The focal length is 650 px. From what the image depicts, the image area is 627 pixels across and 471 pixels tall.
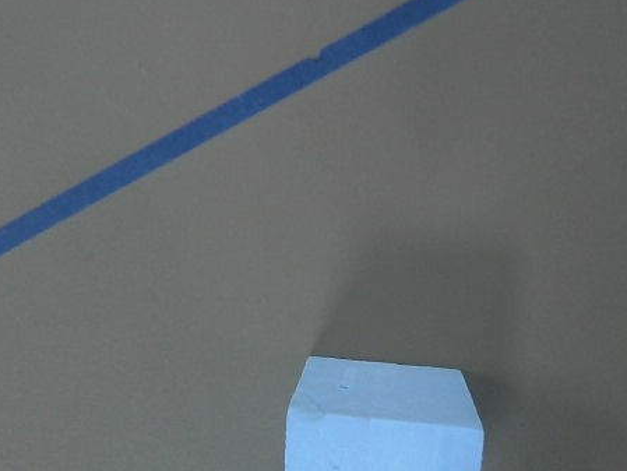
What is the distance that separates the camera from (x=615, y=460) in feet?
0.857

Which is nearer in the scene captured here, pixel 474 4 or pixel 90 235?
pixel 474 4

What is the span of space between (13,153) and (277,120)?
0.110 m

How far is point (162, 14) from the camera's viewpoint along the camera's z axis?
26.0 cm

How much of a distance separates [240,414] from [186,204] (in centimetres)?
9.0

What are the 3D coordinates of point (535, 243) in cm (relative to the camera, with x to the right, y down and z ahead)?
(8.9, 0.3, 25.6)

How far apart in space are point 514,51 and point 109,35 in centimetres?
16.1

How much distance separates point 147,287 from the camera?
0.273 m

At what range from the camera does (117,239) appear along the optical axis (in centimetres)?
27.2

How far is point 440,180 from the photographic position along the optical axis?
25.7 centimetres

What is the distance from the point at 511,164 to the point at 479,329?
6.8 centimetres

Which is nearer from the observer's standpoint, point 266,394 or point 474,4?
point 474,4

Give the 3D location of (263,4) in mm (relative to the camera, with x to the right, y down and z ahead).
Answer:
(-20, -91, 256)

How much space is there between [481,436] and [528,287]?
8.2 centimetres

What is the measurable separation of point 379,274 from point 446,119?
0.222 ft

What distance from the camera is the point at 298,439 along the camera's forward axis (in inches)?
7.90

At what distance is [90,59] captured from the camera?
265 millimetres

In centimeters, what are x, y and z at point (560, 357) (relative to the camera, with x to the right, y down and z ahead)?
(10.0, 4.9, 25.9)

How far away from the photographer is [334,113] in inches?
10.16

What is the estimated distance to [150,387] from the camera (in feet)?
0.910
